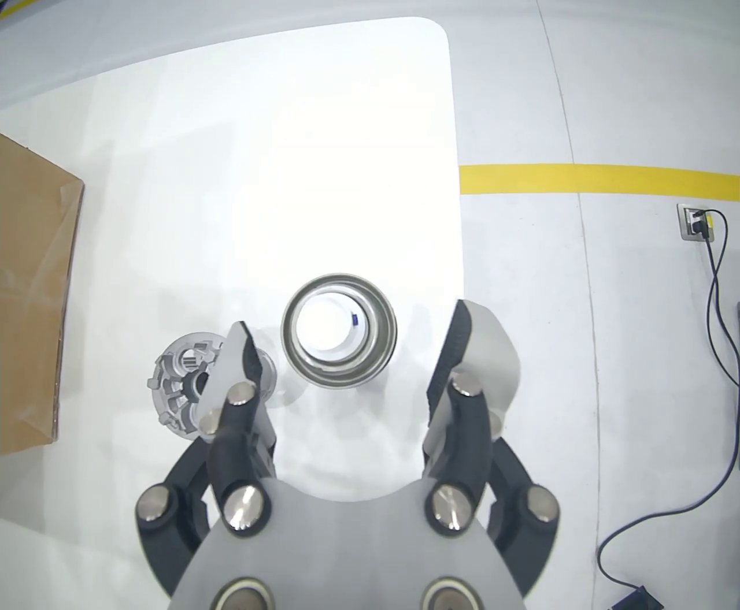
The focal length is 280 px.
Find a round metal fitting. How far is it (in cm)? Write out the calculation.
Position in the image: (366, 350)
Opposite edges: (280, 331), (396, 331)
Apparent span = 396 − 280 = 116 px
Real span ≈ 4.3 cm
Depth = focal length × real span / apparent span = 280 × 4.3 / 116 = 10.4 cm
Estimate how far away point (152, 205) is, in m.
0.23
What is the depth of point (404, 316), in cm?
19.6
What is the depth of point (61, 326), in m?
0.22
